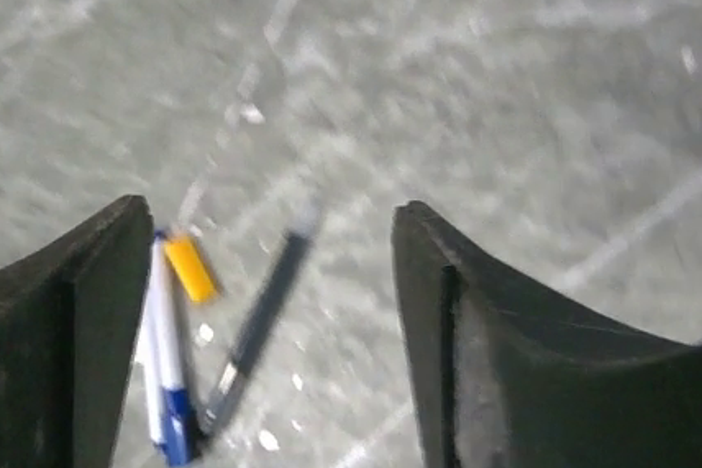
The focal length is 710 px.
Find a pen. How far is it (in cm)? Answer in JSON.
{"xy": [302, 229], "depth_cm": 31.0}
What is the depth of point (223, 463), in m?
0.311
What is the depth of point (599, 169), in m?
0.265
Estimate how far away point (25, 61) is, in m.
0.389
